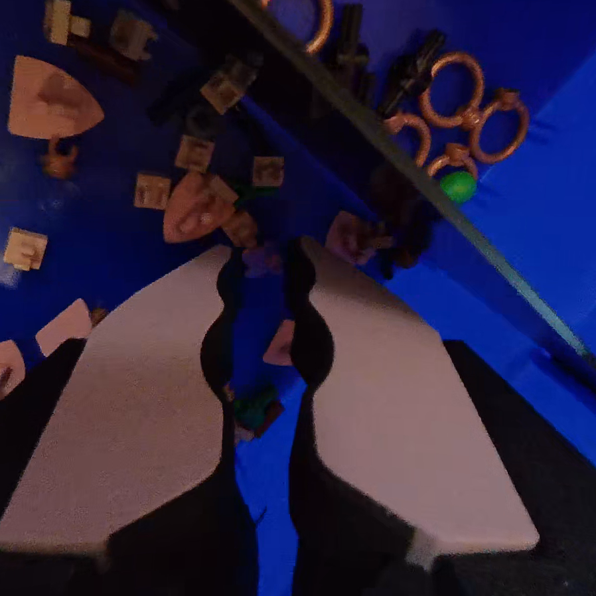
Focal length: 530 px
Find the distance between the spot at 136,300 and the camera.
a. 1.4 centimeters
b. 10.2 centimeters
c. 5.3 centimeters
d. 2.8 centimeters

b. 10.2 centimeters

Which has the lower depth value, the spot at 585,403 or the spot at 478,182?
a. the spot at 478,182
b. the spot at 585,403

b. the spot at 585,403

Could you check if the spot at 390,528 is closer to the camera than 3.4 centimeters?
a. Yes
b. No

b. No

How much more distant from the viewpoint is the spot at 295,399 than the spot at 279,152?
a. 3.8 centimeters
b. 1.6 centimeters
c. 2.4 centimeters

a. 3.8 centimeters

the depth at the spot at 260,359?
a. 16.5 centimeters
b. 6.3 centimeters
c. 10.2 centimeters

a. 16.5 centimeters

